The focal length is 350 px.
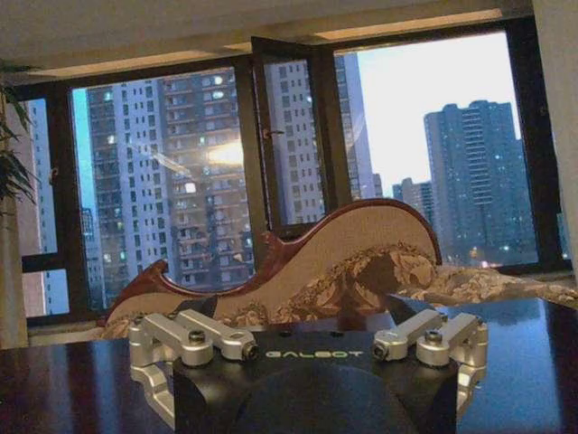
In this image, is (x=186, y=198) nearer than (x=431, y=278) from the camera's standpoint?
No

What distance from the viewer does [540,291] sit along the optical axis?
2.834ft

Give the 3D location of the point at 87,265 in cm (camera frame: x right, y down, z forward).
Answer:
(-142.1, 33.6, 251.5)

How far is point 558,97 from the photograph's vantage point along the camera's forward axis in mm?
1708

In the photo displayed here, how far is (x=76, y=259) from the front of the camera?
251.1 cm

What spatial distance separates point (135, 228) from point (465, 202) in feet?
7.591

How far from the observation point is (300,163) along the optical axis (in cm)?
242.3

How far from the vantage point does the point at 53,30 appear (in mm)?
1929

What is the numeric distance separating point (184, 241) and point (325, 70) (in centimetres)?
155.6

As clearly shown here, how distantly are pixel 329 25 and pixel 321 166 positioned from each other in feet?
2.964

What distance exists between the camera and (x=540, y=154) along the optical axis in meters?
2.368

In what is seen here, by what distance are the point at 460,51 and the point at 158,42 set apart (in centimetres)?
204.5

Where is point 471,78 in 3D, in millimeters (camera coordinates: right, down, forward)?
(1299, -978, 2446)

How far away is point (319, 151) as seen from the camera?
7.967ft

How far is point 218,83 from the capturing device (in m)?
2.531

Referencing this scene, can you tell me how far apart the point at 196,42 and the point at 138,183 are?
40.99 inches

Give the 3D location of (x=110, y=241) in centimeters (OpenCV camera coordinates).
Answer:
(-125.2, 16.7, 251.8)

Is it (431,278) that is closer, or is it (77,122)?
(431,278)

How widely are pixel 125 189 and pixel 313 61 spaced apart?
160.8 cm

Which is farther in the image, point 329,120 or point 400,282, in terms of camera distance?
point 329,120

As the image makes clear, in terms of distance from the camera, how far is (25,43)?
2.019m
